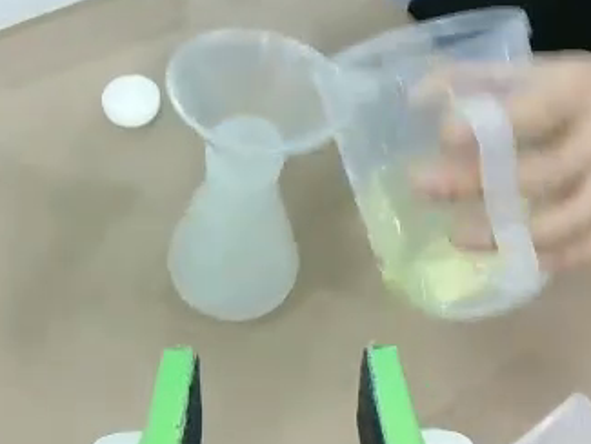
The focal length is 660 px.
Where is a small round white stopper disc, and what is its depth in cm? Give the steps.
Pixel: (131, 99)
Edges: (102, 100), (159, 100)
Span in the image = 159 - 102 = 57 px
Actual span ≈ 5.3 cm
Depth = focal length * actual span / span in the image = 660 * 5.3 / 57 = 61.4 cm
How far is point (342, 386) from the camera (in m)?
0.488
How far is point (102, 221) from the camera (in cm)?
54.2
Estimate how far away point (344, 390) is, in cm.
48.7
